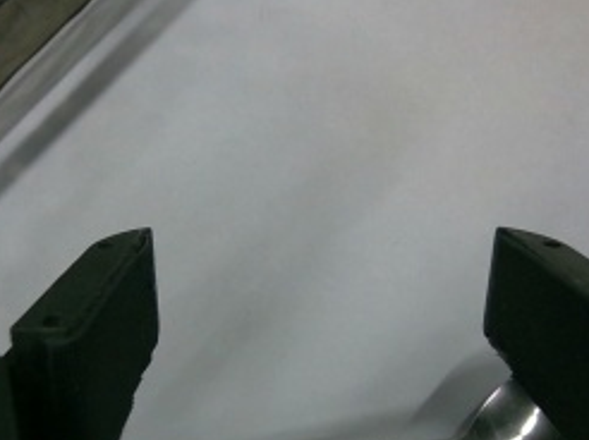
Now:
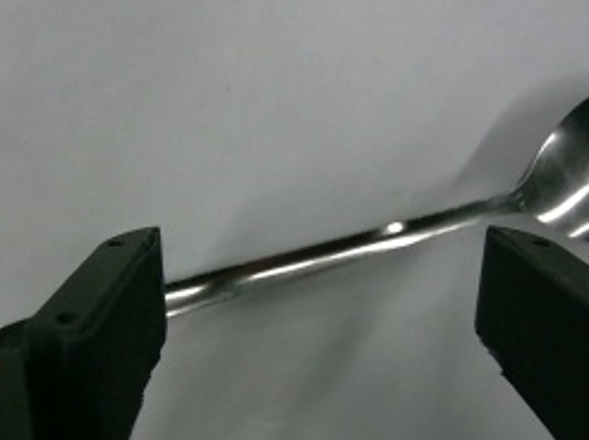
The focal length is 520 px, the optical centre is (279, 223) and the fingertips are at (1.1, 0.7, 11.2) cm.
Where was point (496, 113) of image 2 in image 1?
[451, 367]
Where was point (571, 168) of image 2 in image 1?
[503, 424]
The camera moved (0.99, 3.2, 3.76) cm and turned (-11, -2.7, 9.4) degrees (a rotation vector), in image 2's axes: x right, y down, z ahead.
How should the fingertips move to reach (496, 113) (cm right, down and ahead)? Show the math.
Match in image 1: (451, 367)
Lens distortion: small
With the camera's turn undone = (451, 367) rotated by (11, 2.7, -9.4) degrees = (486, 234)
Shift in y = 234 - 113 = 121 px
Pixels from centre = 234 - 223 = 11 px
Depth = (focal length * move down - pixels from centre * move ahead) / shift = (520 * 3.2 - 11 * 3.76) / 121 = (1664 - 41.36) / 121 = 1622.64 / 121 = 13.4 cm
Right of the camera = (x - centre x) * depth / focal length = (496 - 279) * 13.4 / 520 = 5.6 cm
Down from the camera = (y - centre y) * depth / focal length = (113 - 223) * 13.4 / 520 = -2.8 cm
Offset = (right, down, depth) - fingertips = (5.6, -2.8, 13.4) - (1.1, 0.7, 11.2) = (4.5, -3.5, 2.2) cm
Between the fingers? no
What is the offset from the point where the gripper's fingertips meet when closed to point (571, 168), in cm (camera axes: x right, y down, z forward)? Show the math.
Match in image 1: (503, 424)
Lens distortion: small
With the camera's turn undone = (503, 424) rotated by (11, 2.7, -9.4) degrees = (543, 280)
Shift in y = 280 - 168 = 112 px
Pixels from centre = 280 - 223 = 57 px
Depth = (focal length * move down - pixels from centre * move ahead) / shift = (520 * 3.2 - 57 * 3.76) / 112 = (1664 - 214.32) / 112 = 1449.68 / 112 = 12.9 cm
Right of the camera = (x - centre x) * depth / focal length = (571 - 279) * 12.9 / 520 = 7.2 cm
Down from the camera = (y - centre y) * depth / focal length = (168 - 223) * 12.9 / 520 = -1.4 cm
Offset = (right, down, depth) - fingertips = (7.2, -1.4, 12.9) - (1.1, 0.7, 11.2) = (6.1, -2.1, 1.7) cm
Between the fingers? no
